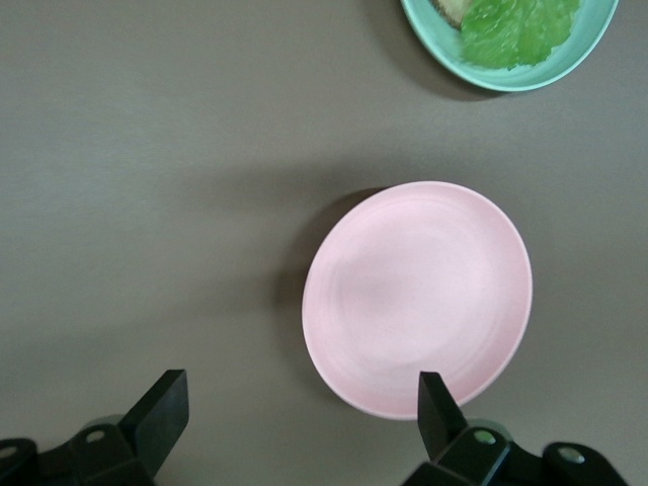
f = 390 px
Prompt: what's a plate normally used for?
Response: Serving food

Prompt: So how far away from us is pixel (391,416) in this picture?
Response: About 32.4 centimeters.

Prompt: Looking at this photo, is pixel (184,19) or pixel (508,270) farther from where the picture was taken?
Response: Pixel (508,270).

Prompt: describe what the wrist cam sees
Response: A pink plate with nothing on it sits on a plain grey surface. A mint green dish holding something leafy and green is partly cut off at the top edge. Two black gripper fingers show along the bottom.

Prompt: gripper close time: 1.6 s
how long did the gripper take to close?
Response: 1.6 s

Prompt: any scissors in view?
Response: No, there aren't any scissors in view.

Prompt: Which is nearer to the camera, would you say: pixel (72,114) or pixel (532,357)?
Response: Pixel (72,114).

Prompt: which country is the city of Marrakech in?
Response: Morocco

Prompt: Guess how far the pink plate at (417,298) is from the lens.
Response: About 34.0 centimeters.

